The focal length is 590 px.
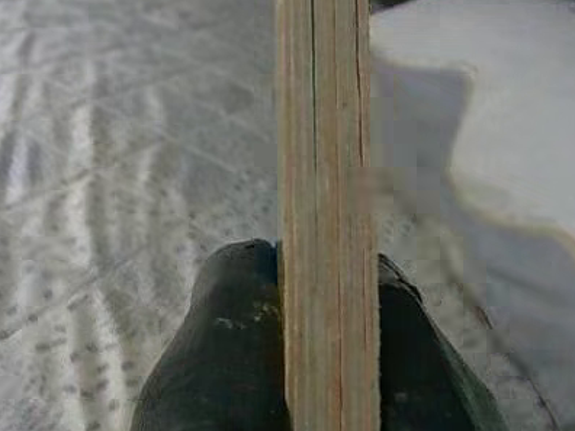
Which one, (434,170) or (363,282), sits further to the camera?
(434,170)

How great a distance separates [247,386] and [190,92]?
0.641m

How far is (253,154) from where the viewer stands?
591mm

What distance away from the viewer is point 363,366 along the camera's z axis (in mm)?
61

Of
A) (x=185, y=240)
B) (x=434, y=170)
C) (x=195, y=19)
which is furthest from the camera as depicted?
(x=195, y=19)

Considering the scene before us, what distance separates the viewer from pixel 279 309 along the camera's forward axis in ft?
0.226

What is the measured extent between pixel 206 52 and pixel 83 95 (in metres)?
0.222

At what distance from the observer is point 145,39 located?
2.520 feet

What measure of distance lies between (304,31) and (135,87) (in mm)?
608

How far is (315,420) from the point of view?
0.196 ft

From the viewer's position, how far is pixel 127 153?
0.533 meters

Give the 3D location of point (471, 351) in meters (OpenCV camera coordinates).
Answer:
(0.135, 0.101, 0.439)

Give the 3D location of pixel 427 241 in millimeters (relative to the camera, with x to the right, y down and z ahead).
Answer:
(127, 24, 542)

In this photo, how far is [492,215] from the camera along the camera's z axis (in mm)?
457

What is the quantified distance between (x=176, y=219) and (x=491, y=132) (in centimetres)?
26.4

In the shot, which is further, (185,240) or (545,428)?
(185,240)

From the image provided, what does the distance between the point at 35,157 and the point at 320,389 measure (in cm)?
49.0

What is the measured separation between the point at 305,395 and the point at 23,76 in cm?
63.8

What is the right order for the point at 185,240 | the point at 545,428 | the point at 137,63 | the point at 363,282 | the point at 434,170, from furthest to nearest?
the point at 137,63 → the point at 434,170 → the point at 185,240 → the point at 545,428 → the point at 363,282

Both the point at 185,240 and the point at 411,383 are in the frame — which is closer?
the point at 411,383

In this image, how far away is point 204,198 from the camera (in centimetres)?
50.6

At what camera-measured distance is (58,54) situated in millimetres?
673

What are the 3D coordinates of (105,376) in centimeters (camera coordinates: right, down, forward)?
(-10.5, 9.3, 33.2)
